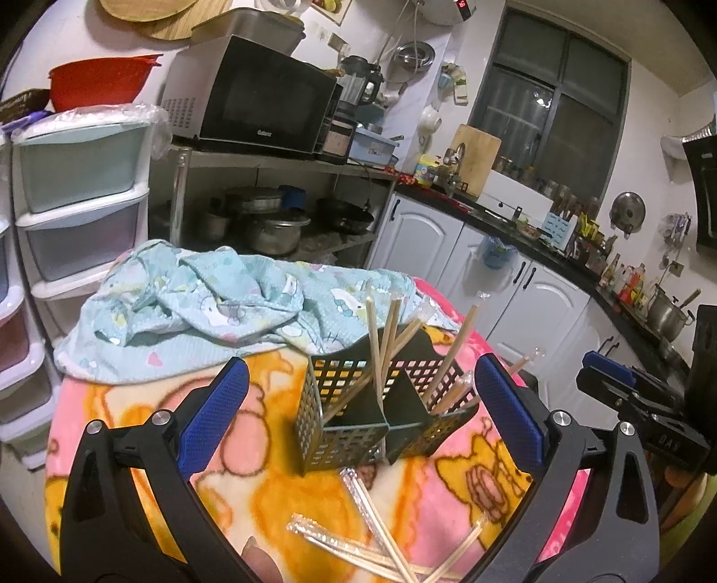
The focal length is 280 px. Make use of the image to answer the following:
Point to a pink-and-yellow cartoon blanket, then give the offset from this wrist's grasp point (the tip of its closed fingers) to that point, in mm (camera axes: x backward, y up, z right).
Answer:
(278, 493), offset (-83, -176, -80)

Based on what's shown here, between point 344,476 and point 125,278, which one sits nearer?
point 344,476

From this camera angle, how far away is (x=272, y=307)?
0.399 meters

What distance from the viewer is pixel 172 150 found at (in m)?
0.444

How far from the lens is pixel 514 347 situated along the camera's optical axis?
1.379 m

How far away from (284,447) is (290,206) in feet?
3.176

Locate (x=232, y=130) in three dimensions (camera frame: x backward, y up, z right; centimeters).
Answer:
(-52.5, 36.3, -29.3)

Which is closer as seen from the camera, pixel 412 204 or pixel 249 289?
pixel 249 289

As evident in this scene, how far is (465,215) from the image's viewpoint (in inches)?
51.74

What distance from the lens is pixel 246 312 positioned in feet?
1.265

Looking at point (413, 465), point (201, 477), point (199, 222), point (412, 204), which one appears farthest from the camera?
point (412, 204)

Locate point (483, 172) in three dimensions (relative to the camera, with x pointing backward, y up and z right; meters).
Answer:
(-1.645, 0.777, 0.863)

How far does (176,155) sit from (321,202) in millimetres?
1002

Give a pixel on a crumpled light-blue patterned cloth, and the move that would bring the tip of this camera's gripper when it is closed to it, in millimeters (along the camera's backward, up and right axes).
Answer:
(201,309), offset (-239, -1, -235)

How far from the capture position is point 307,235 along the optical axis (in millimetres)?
1204

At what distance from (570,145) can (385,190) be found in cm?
147.6

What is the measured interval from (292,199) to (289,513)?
1062mm

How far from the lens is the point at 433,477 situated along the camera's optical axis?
0.277m

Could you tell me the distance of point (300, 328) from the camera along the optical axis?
1.393 feet
